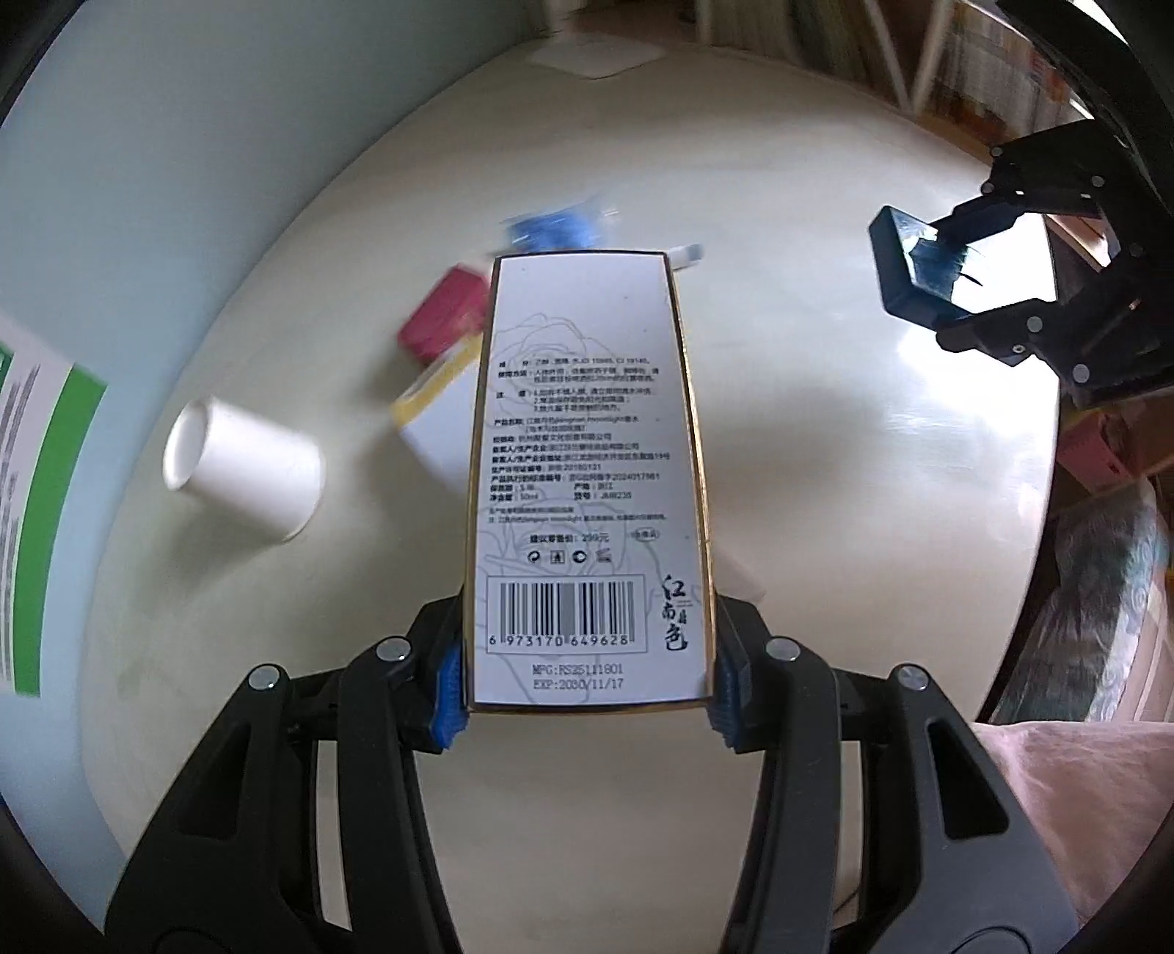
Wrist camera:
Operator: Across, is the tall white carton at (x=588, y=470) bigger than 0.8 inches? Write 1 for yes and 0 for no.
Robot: 1
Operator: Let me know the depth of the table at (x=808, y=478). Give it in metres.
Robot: 0.236 metres
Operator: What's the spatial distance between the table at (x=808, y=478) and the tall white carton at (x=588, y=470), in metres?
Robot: 0.194 metres
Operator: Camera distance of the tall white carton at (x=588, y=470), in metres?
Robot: 0.087 metres
